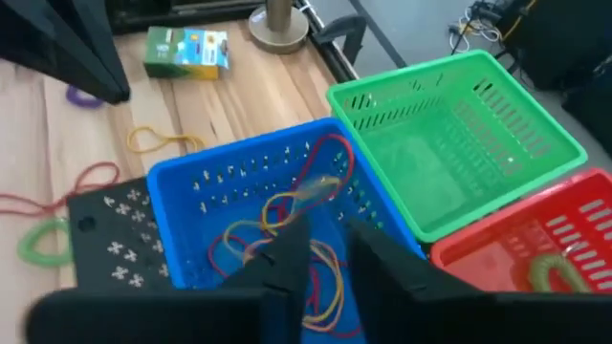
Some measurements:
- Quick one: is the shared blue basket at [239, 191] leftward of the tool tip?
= yes
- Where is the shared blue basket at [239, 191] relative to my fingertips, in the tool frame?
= left 5.1 cm, down 2.3 cm and forward 8.3 cm
